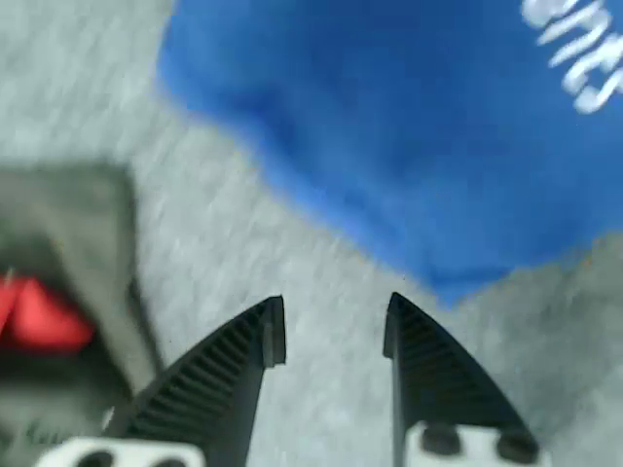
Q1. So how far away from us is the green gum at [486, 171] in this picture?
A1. I can't see the green gum here.

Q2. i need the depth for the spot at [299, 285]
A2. 0.202 metres.

